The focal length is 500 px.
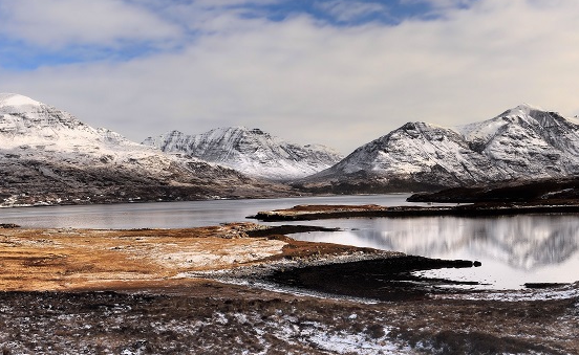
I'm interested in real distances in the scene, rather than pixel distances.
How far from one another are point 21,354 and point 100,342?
8.57 ft

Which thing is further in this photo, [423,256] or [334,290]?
[423,256]

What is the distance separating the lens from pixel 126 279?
139 ft

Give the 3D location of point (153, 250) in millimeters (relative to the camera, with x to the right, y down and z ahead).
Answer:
(-17195, 9375, 62600)

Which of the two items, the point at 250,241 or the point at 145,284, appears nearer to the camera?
the point at 145,284

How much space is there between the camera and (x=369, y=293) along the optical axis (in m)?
38.9

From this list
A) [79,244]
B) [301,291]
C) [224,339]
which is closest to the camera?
[224,339]

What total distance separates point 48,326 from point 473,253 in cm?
5114

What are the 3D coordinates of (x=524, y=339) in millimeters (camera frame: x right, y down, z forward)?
(8592, 5958, 18051)

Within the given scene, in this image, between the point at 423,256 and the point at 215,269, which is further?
the point at 423,256

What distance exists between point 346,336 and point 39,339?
38.2 ft

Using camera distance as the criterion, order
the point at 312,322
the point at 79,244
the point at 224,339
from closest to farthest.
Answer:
1. the point at 224,339
2. the point at 312,322
3. the point at 79,244

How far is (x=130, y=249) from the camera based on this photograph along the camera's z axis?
6443 centimetres

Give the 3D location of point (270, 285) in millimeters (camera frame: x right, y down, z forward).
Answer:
(-1647, 9199, 41855)

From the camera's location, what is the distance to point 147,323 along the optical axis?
21370 mm

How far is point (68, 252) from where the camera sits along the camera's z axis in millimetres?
60215

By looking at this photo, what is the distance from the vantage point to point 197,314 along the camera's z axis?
910 inches

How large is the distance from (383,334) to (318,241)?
57.2 meters

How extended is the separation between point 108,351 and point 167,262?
126 feet

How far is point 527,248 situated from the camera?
6247 centimetres

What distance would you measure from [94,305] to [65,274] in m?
21.6

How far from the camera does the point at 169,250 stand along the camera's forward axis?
62.2 m

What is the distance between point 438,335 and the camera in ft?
61.2
